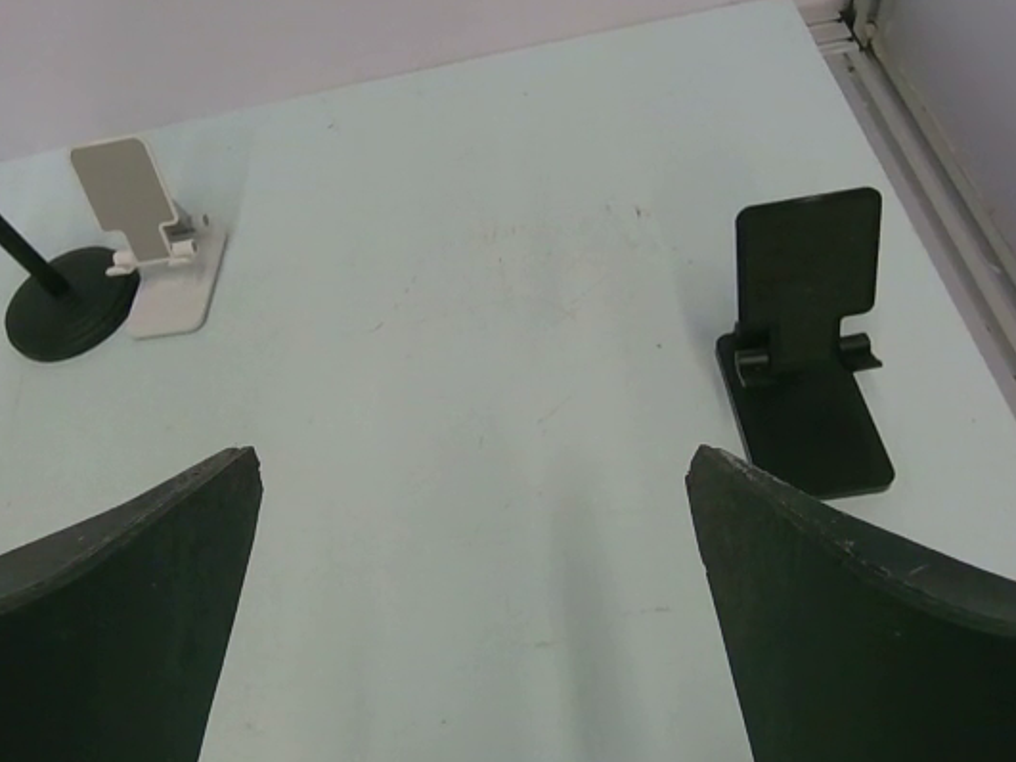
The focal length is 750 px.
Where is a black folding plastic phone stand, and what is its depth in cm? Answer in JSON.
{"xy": [806, 249], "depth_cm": 36.3}
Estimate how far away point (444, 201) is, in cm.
59.1
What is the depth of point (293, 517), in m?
0.461
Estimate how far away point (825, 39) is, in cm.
64.2
